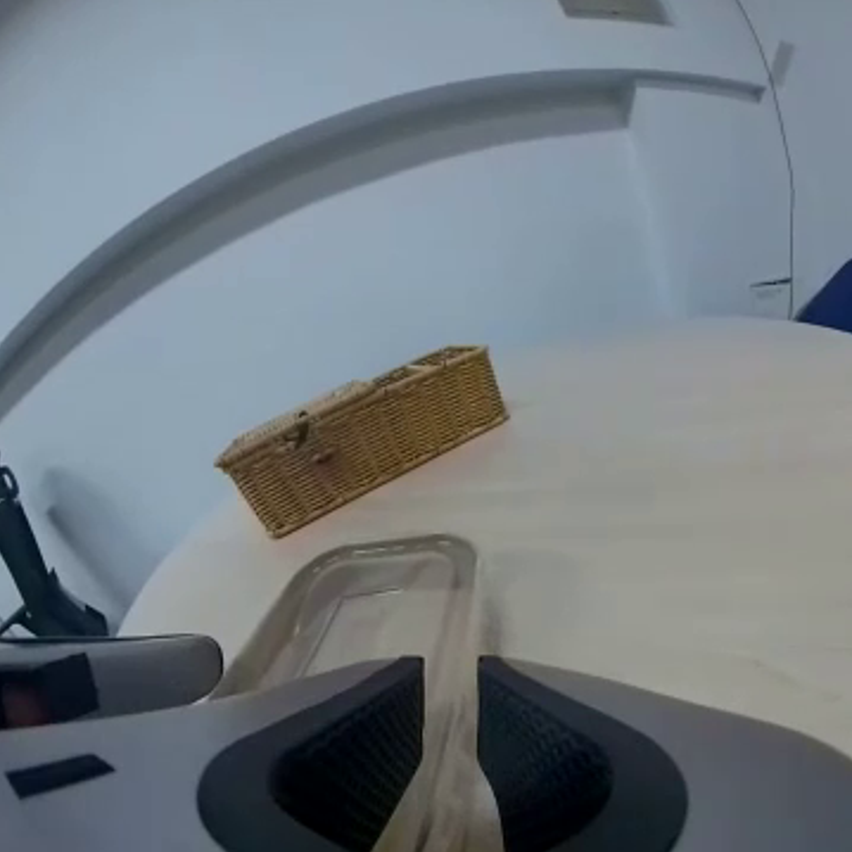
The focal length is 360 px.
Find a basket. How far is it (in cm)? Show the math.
Pixel: (366, 437)
Edge pixels: (242, 496), (493, 371)
Span in pixels = sqrt((493 - 242)^2 + (496 - 371)^2) = 280 px
True span ≈ 28.7 cm
Distance from the camera = focal length * true span / span in pixels = 360 * 28.7 / 280 = 36.9 cm
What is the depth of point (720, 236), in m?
0.946
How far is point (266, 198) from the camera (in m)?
0.796
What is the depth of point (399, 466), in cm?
36.8
